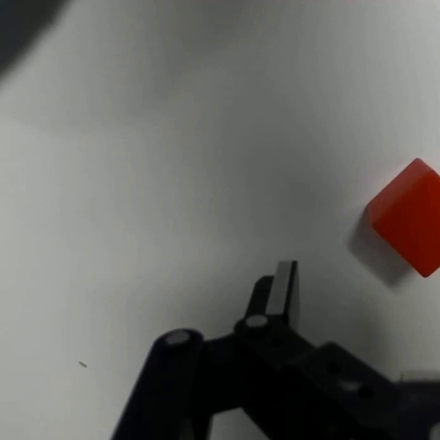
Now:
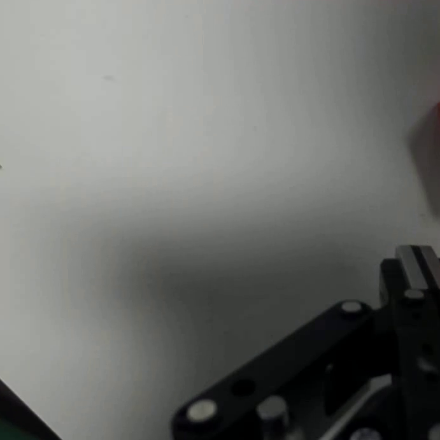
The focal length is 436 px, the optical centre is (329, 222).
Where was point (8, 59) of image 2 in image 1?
[68, 291]
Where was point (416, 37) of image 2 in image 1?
[333, 170]
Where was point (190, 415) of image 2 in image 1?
on the gripper
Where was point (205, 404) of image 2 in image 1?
on the gripper
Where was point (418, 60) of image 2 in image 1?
[341, 183]
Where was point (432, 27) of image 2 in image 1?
[341, 160]
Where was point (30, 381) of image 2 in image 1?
out of view
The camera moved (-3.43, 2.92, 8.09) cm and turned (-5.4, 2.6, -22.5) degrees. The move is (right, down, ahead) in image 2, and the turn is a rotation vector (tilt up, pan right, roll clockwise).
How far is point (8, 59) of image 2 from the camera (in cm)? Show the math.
Same point in image 1: (68, 291)
Lens distortion: small
Without the rotation = (68, 291) rotated by (5.4, -2.6, 22.5) degrees = (42, 140)
Shift in y = 140 - 59 = 81 px
Pixels from centre = 140 - 222 = -82 px
Depth = (focal length * move down - pixels from centre * move ahead) / shift = (436 * 2.92 - (-82) * 8.09) / 81 = (1273.12 - (-663.38)) / 81 = 1936.5 / 81 = 23.9 cm
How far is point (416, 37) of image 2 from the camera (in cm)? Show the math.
Same point in image 1: (333, 170)
Lens distortion: small
Without the rotation = (333, 170) rotated by (5.4, -2.6, 22.5) degrees = (342, 131)
Shift in y = 131 - 37 = 94 px
Pixels from centre = 131 - 222 = -91 px
Depth = (focal length * move down - pixels from centre * move ahead) / shift = (436 * 2.92 - (-91) * 8.09) / 94 = (1273.12 - (-736.19)) / 94 = 2009.31 / 94 = 21.4 cm
